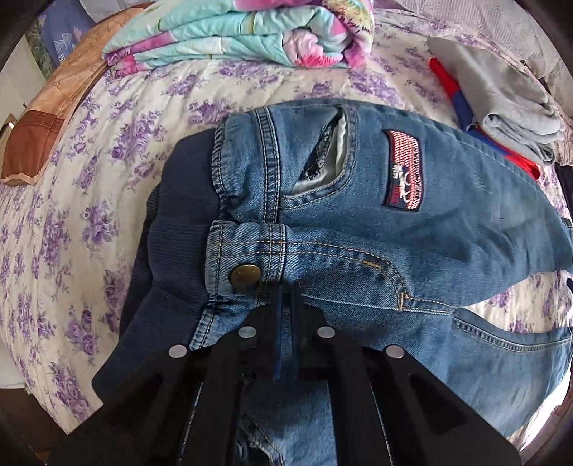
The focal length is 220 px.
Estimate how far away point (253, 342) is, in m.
0.071
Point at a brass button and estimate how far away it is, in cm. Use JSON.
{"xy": [244, 275], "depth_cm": 10.7}
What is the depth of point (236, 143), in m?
0.117
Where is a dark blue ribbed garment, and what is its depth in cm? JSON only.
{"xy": [171, 229], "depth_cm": 11.1}
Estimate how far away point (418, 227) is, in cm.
12.5
